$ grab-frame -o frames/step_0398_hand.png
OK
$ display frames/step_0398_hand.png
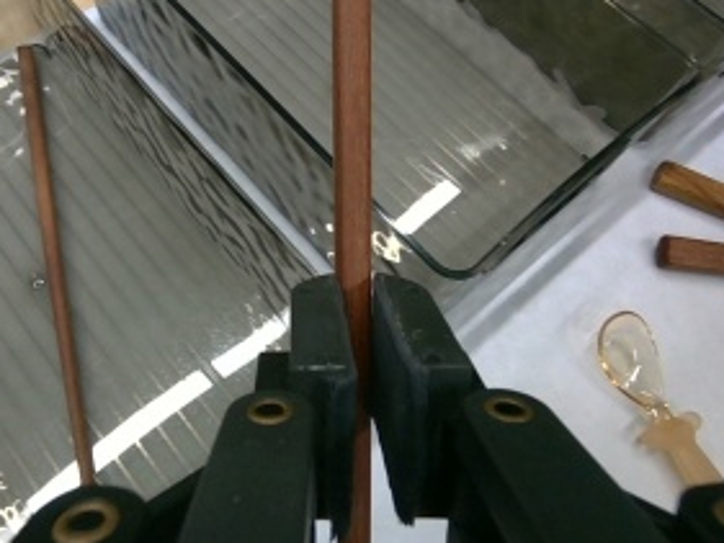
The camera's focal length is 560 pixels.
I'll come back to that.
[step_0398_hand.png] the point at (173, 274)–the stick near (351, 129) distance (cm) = 18
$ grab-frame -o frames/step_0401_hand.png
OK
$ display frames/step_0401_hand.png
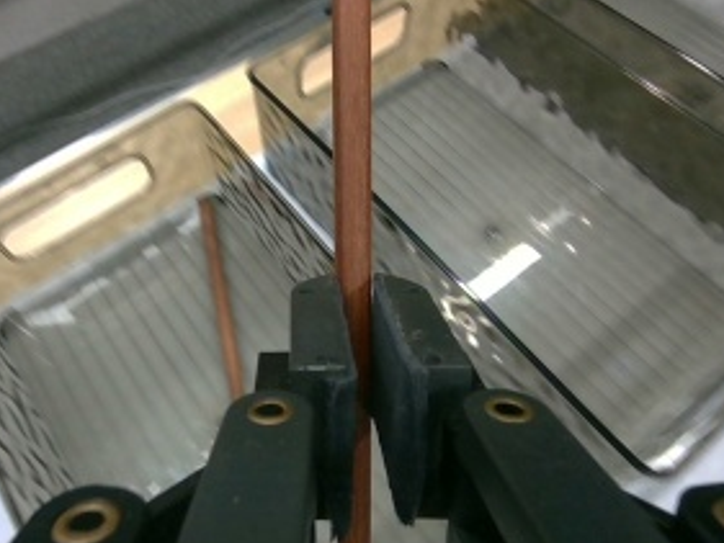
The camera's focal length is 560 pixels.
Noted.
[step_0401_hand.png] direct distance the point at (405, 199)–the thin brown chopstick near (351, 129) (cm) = 25
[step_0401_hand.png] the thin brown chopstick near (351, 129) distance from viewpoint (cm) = 9
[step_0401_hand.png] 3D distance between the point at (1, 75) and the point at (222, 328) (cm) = 142
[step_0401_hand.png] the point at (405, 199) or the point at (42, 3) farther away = point at (42, 3)
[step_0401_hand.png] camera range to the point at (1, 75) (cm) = 132
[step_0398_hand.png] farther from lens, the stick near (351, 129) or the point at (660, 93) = point at (660, 93)
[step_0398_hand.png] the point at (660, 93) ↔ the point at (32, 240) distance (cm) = 29
